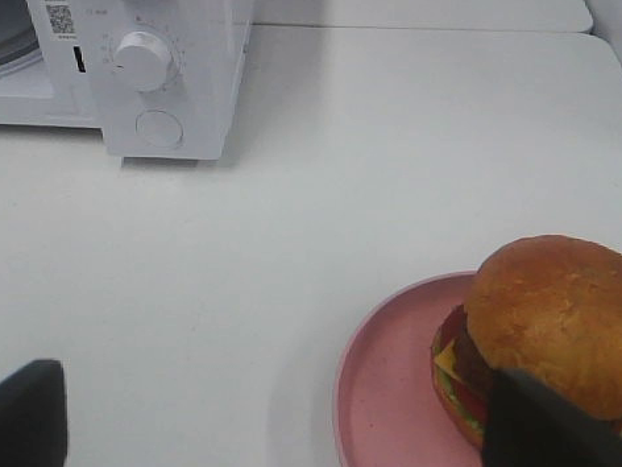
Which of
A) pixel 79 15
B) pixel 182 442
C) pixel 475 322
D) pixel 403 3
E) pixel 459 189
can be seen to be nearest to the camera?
pixel 475 322

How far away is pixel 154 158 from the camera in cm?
53.5

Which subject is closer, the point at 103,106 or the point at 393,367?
the point at 393,367

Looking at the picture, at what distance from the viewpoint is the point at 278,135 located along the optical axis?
1.831 feet

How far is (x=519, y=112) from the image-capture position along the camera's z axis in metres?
0.579

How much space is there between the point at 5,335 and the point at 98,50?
200 mm

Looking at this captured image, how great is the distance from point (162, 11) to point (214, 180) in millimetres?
137

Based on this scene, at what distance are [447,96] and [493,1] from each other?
0.609ft

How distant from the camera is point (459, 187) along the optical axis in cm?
51.2

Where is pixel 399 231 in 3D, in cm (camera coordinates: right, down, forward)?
(6.4, -0.1, 47.9)

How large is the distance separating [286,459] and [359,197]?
0.709ft

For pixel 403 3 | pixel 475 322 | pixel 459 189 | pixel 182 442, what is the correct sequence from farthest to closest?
1. pixel 403 3
2. pixel 459 189
3. pixel 182 442
4. pixel 475 322

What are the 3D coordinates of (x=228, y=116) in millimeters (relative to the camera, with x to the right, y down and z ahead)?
(-66, -93, 523)

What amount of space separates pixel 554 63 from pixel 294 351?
400 millimetres

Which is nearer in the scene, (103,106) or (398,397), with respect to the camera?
(398,397)

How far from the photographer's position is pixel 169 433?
367 mm

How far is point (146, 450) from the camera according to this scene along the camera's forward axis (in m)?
0.359

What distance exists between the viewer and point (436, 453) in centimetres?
34.9

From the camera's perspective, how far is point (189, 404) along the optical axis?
379 mm

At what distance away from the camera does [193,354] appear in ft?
1.321

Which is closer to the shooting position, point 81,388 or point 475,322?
point 475,322

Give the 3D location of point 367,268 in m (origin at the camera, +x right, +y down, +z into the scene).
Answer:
(0.038, 0.024, 0.453)

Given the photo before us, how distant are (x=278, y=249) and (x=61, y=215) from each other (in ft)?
0.547
